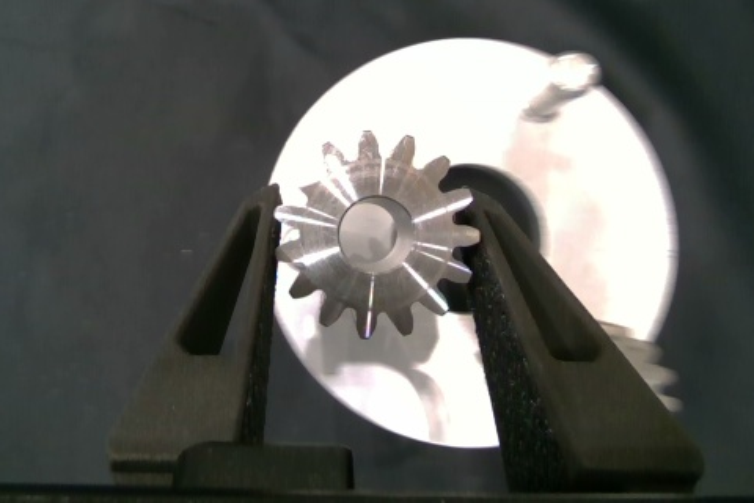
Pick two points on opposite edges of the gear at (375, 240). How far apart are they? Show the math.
Real span ≈ 4.2 cm
Endpoints: (319, 318), (435, 159)
Span in the image = √((435 − 319)² + (318 − 159)²) = 197 px
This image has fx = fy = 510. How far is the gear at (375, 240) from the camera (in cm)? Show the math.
Distance from the camera = focal length × real span ÷ span in the image = 510 × 4.2 ÷ 197 = 10.9 cm
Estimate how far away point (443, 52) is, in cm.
17.1
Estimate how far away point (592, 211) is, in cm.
16.9
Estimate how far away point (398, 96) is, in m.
0.170
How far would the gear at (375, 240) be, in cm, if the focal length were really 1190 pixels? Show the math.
Distance from the camera = focal length × real span ÷ span in the image = 1190 × 4.2 ÷ 197 = 25.4 cm
